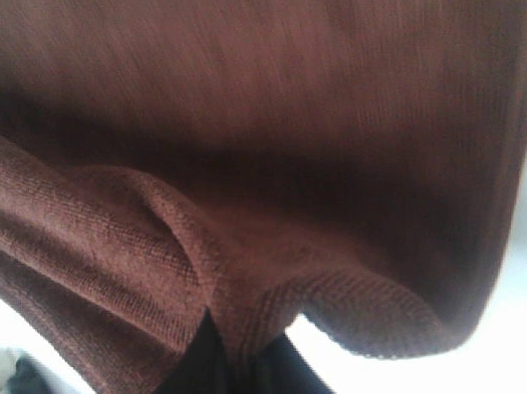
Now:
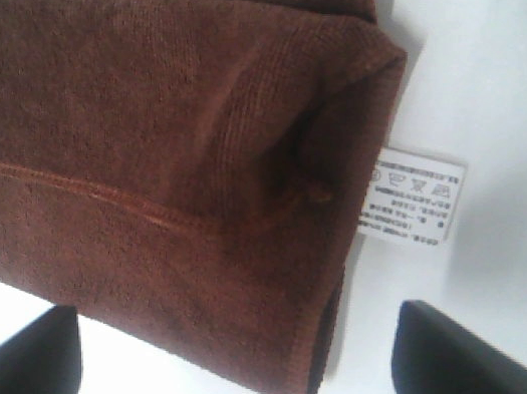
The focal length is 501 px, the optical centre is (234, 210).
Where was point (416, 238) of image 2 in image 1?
out of view
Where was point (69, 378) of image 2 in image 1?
on the gripper
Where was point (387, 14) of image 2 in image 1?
out of view
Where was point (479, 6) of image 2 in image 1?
out of view
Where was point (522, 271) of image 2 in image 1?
out of view
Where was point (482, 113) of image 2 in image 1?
out of view
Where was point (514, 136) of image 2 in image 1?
out of view
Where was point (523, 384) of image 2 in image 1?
on the gripper
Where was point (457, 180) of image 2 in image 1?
out of view
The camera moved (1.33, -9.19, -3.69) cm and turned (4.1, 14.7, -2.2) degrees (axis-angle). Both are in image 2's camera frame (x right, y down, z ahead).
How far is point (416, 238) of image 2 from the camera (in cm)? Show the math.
In image 1: out of view, so can't triangulate
Depth by eye ≈ 14.4 cm
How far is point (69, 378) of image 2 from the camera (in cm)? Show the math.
In image 1: it moves with the camera, so can't triangulate
Depth by eye ≈ 11.2 cm
